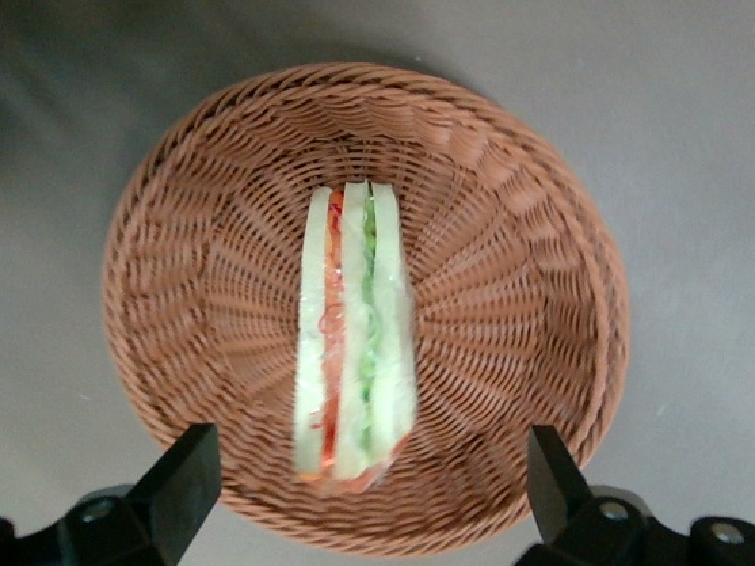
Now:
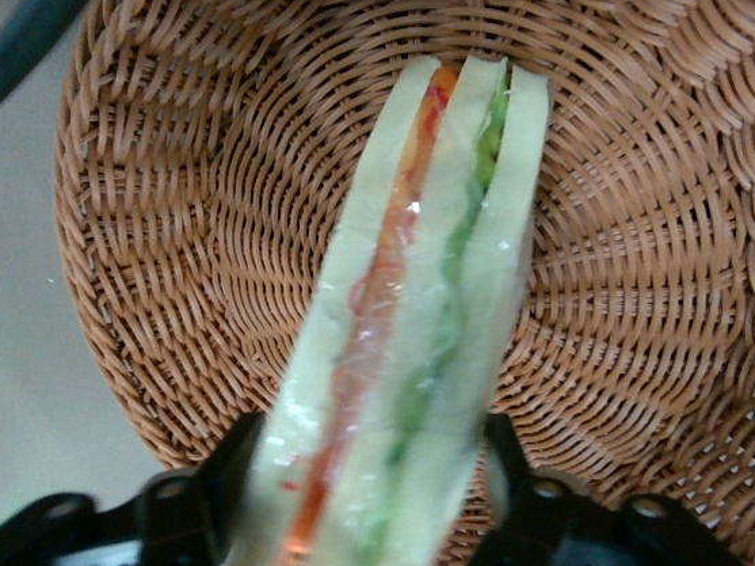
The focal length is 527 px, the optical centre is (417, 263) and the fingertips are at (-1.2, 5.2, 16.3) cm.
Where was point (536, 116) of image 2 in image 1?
[390, 206]
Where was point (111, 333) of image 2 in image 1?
[159, 409]
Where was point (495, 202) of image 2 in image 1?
[380, 257]
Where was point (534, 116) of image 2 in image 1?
[389, 207]
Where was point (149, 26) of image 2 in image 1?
[156, 208]
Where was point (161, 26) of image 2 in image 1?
[163, 206]
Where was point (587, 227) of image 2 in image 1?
[440, 259]
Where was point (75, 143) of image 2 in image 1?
[119, 288]
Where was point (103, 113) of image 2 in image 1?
[132, 265]
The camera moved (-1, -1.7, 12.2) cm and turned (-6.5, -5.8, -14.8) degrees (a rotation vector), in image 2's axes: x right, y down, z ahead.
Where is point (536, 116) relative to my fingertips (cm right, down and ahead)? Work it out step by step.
Match in image 1: (390, 206)
Lens distortion: small
With the camera's turn undone = (390, 206) rotated by (6.5, 5.8, 14.8) degrees = (466, 147)
Parallax in x = 466 - 536 = -70 px
Pixels from centre = 466 - 417 = 49 px
Depth = (focal length * move right - pixels from centre * move ahead) / parallax = (527 * (-1) - 49 * 12.2) / (-70) = (-527 - 597.8) / (-70) = -1124.8 / (-70) = 16.1 cm
Right of the camera = (x - centre x) * depth / focal length = (536 - 417) * 16.1 / 527 = 3.6 cm
Down from the camera = (y - centre y) * depth / focal length = (116 - 263) * 16.1 / 527 = -4.5 cm
From the fingertips = (right, down, depth) - fingertips = (3.6, -4.5, 16.1) - (-1.2, 5.2, 16.3) = (4.8, -9.7, -0.2) cm
If I closed now, would that point be between the fingertips? no
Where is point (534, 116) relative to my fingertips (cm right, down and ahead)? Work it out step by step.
Match in image 1: (389, 207)
Lens distortion: small
With the camera's turn undone = (389, 207) rotated by (6.5, 5.8, 14.8) degrees = (465, 148)
Parallax in x = 465 - 534 = -69 px
Pixels from centre = 465 - 417 = 48 px
Depth = (focal length * move right - pixels from centre * move ahead) / parallax = (527 * (-1) - 48 * 12.2) / (-69) = (-527 - 585.6) / (-69) = -1112.6 / (-69) = 16.1 cm
Right of the camera = (x - centre x) * depth / focal length = (534 - 417) * 16.1 / 527 = 3.6 cm
Down from the camera = (y - centre y) * depth / focal length = (116 - 263) * 16.1 / 527 = -4.5 cm
From the fingertips = (right, down, depth) - fingertips = (3.6, -4.5, 16.1) - (-1.2, 5.2, 16.3) = (4.8, -9.7, -0.2) cm
If I closed now, would that point be between the fingertips? no
